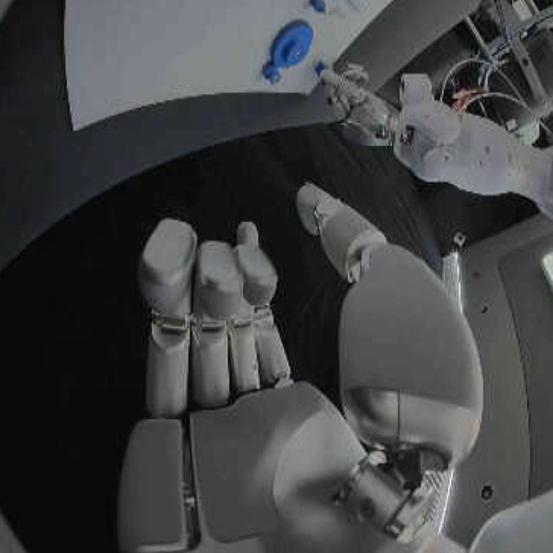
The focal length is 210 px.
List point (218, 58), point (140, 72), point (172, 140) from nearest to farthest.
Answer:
point (140, 72) → point (218, 58) → point (172, 140)

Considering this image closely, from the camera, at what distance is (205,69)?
166mm

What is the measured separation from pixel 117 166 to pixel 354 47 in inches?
16.70

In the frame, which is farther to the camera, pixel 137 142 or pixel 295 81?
pixel 295 81

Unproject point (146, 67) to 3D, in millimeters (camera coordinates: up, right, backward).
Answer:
(140, -115, -120)

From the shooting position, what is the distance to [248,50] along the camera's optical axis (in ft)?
0.58

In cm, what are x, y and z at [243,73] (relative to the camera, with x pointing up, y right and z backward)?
(20.1, -4.5, -20.6)

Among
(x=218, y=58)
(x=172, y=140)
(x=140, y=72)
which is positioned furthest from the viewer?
(x=172, y=140)

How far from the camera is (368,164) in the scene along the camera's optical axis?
1.48 m

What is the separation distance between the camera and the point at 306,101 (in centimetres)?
38.6

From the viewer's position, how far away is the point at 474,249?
222.7cm

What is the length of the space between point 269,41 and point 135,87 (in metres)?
0.15

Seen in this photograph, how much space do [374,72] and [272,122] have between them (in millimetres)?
346

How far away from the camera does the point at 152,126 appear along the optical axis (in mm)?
186

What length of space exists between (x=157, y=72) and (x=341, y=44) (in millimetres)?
292

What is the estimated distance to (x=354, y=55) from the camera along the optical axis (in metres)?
0.30

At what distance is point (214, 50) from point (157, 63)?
60mm

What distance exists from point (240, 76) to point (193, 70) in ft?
0.24

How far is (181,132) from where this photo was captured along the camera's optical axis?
0.767ft

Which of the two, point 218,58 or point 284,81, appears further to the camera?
point 284,81

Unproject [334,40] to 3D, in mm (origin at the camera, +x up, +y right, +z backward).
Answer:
(295, 85, -228)

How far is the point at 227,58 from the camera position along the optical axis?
0.558ft
